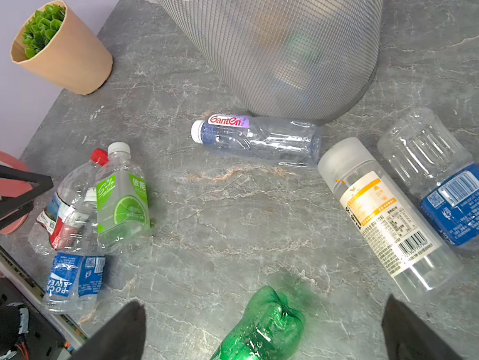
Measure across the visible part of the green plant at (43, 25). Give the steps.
Actual size: about 10.2 cm
Edge pixels: (25, 50), (58, 5)
Size in pixels = sqrt((58 - 25)^2 + (50 - 5)^2) = 56 px
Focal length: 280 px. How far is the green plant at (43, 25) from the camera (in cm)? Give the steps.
Distance from the camera = focal length * actual size / size in pixels = 280 * 10.2 / 56 = 51.0 cm
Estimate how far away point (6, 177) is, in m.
0.33
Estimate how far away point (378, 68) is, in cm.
38.6
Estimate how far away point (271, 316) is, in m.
0.27
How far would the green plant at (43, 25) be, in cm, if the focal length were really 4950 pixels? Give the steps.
Distance from the camera = focal length * actual size / size in pixels = 4950 * 10.2 / 56 = 901.6 cm
